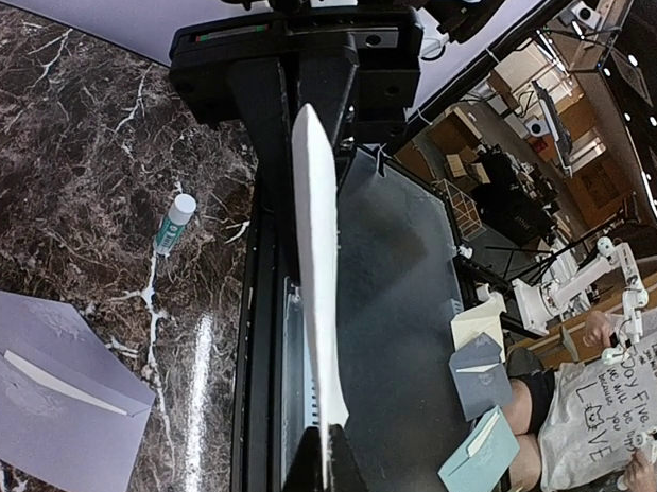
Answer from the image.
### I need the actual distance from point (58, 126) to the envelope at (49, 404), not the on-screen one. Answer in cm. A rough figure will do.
34cm

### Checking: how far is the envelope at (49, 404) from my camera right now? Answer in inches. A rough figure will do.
9in

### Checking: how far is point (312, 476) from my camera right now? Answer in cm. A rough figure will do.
7cm

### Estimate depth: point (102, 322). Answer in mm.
307mm

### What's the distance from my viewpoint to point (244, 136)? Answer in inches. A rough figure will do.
23in

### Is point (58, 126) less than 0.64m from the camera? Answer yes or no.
Yes

